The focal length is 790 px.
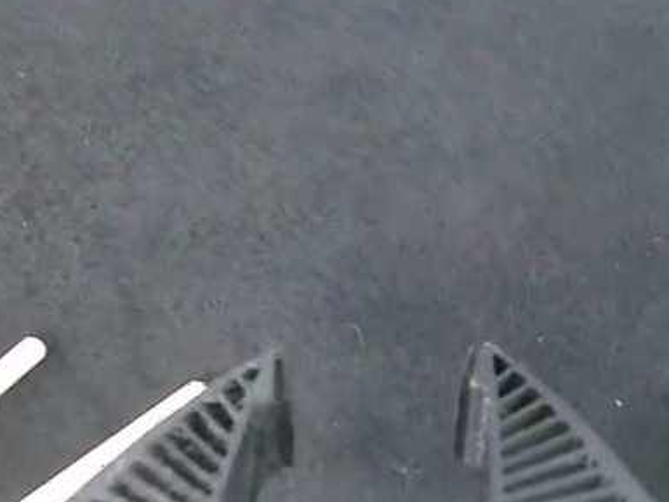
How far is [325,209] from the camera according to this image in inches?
7.50

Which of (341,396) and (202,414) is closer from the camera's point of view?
(202,414)

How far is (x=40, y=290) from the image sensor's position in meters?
0.190

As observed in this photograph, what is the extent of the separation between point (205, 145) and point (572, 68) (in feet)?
0.305

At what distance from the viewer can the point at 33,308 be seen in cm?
18.9

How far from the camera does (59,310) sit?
18.8 centimetres

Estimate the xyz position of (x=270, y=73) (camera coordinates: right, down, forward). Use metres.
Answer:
(-0.017, -0.046, 0.205)

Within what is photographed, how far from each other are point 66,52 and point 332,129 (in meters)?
0.076

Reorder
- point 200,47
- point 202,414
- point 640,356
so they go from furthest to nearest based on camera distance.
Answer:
point 200,47
point 640,356
point 202,414

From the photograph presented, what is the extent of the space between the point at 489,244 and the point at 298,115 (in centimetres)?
5.8

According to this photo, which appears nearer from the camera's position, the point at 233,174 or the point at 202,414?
the point at 202,414

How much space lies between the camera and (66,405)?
179 mm

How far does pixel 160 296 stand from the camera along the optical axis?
0.186 m

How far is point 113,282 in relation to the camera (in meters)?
0.189

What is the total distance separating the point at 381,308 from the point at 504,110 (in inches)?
2.31

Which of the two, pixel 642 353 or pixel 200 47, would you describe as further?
pixel 200 47

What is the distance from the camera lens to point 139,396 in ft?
0.585

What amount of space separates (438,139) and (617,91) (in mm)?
45

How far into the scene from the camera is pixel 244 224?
0.191 metres

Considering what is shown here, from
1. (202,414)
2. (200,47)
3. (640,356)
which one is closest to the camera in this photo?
(202,414)

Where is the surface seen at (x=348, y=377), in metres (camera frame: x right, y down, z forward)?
(0.003, 0.028, 0.176)

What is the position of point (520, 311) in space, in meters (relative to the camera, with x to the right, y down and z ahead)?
(0.042, 0.014, 0.177)
